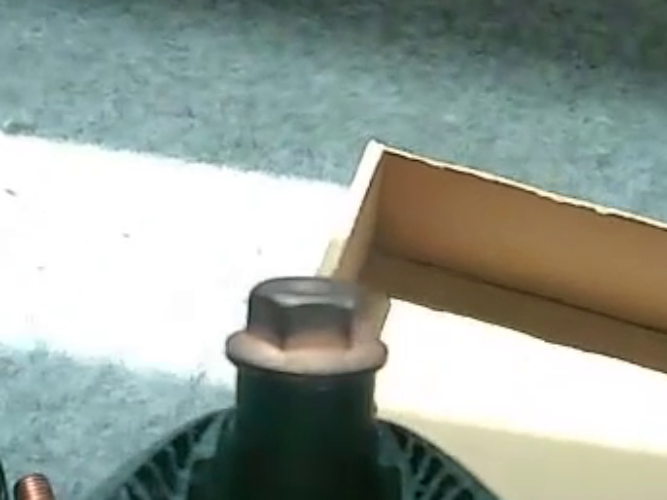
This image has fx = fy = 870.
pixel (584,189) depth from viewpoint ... 34.0 cm
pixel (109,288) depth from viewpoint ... 28.5 cm
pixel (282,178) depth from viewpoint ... 32.5 cm
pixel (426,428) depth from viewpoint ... 26.5 cm
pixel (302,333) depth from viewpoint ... 10.8 cm
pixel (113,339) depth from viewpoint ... 27.3 cm
